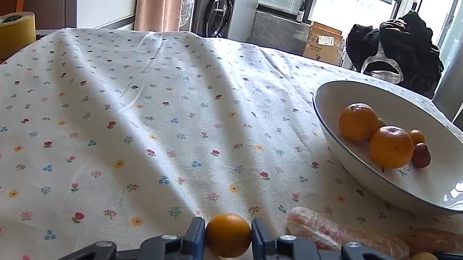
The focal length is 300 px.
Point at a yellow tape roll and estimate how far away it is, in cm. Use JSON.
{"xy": [11, 34], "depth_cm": 30.7}
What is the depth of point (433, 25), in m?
1.37
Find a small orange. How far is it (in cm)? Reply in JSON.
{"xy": [229, 234], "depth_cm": 13.5}
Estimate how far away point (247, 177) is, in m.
0.22
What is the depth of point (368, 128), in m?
0.27
